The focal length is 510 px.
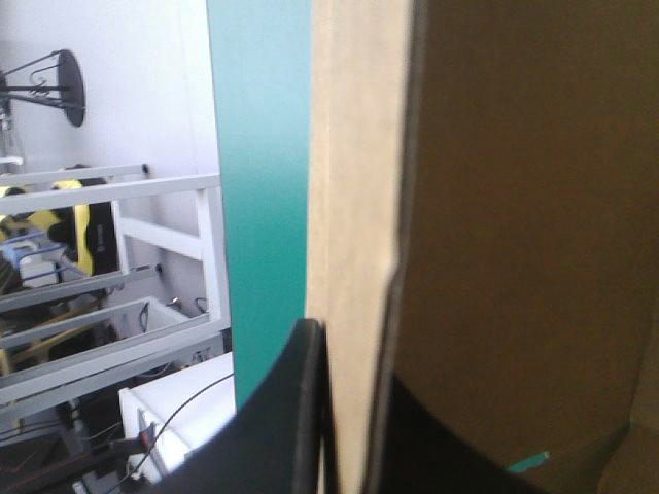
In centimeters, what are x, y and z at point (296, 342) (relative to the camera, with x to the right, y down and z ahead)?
(-0.6, 2.4, 10.2)

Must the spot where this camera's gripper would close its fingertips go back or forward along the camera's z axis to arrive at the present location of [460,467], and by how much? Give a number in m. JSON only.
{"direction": "back", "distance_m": 0.057}

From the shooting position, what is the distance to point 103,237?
2.643 metres

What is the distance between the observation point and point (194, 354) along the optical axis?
1.805 metres

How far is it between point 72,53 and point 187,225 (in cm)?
138.1

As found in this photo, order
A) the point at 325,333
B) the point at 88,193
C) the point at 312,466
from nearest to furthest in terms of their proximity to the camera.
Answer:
the point at 312,466 → the point at 325,333 → the point at 88,193

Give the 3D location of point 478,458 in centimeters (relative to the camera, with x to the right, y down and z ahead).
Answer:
(2.0, 3.0, 6.6)

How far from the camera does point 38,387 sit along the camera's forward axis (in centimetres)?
151.6

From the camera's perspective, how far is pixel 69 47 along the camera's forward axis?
285.3 cm

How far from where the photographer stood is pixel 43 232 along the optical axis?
2683 mm

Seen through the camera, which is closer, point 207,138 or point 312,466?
point 312,466

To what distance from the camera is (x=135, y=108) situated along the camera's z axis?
7.790 feet

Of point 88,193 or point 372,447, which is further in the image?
point 88,193

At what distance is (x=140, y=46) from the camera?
223.1 cm

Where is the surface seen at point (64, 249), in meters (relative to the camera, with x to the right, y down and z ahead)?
(-1.388, 0.150, 2.734)

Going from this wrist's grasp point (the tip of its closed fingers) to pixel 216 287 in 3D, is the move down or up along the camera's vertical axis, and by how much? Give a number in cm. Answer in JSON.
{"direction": "down", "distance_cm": 21.5}

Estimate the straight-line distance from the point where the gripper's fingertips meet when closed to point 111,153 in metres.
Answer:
2.811

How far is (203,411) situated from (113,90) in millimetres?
1758

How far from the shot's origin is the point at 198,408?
4.677 feet

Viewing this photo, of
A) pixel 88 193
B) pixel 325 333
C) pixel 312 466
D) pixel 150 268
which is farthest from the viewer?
pixel 150 268

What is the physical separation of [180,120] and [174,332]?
2.820 feet

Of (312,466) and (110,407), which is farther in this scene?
(110,407)

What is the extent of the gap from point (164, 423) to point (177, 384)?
0.195 meters

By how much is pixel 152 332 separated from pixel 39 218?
1.305 m

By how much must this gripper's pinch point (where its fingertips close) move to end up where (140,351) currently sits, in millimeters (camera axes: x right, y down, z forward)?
(-606, 395, 1557)

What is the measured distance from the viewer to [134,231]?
8.040 feet
